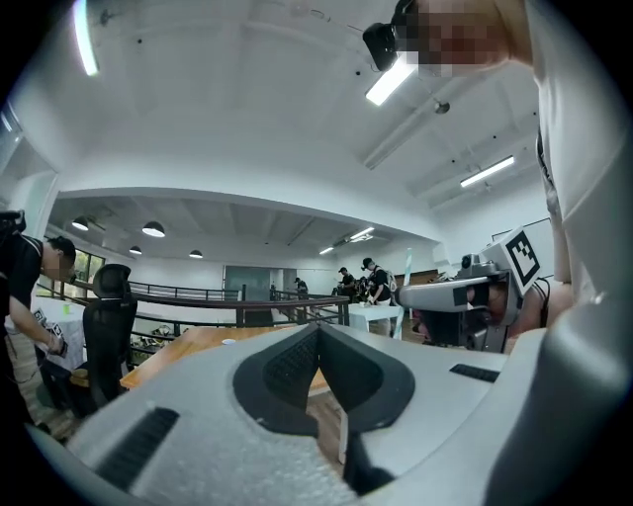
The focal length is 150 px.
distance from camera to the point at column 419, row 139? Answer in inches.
82.1

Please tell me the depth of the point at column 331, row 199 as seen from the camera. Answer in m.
2.148

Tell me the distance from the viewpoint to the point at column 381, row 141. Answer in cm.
233.0

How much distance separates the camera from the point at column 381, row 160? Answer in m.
2.501

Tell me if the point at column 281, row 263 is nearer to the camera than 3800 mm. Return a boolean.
false

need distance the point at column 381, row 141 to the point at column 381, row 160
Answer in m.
0.365

